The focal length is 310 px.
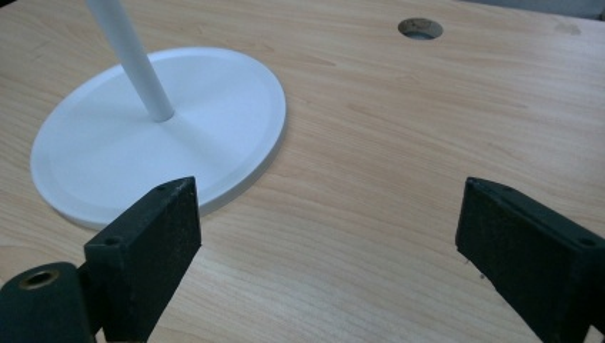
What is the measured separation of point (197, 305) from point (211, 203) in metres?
0.065

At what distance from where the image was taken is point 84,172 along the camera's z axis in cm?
23.1

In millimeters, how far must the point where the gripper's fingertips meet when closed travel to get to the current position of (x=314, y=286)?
92

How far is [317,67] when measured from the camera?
12.36 inches

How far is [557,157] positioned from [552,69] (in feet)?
0.393

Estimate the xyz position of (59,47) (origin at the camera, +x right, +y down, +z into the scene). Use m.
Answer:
(-0.285, -0.145, 0.362)

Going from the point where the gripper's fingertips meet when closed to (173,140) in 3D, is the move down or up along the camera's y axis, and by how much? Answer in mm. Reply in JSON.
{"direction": "up", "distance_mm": 31}

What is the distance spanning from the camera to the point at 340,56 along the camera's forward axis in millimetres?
323

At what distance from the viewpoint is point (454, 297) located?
0.174 metres

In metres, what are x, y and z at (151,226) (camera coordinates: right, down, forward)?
(-0.034, 0.012, 0.070)

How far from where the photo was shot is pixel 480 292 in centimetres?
17.5

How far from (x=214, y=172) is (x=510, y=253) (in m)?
0.190

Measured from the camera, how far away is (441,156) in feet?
0.774

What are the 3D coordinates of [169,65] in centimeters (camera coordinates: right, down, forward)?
(-13.4, -10.7, 31.2)

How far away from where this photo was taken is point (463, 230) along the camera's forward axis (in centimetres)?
9.4

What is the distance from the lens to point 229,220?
0.212m

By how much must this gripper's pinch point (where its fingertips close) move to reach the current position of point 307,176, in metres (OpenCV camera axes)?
(-0.005, -0.003, 0.119)

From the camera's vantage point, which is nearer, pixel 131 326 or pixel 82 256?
pixel 131 326

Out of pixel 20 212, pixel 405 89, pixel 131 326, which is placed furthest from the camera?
pixel 405 89

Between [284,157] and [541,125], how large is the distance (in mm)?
211

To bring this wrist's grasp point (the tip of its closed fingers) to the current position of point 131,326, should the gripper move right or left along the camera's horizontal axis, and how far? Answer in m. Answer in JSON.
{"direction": "left", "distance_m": 0.044}

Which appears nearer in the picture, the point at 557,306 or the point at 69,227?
the point at 557,306

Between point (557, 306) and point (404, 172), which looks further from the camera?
point (404, 172)

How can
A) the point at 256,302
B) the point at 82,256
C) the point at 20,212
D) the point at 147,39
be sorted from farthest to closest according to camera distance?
the point at 147,39 > the point at 20,212 > the point at 82,256 > the point at 256,302

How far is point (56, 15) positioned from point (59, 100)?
205 millimetres

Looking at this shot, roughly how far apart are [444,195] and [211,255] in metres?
0.162

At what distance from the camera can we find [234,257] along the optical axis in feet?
0.642
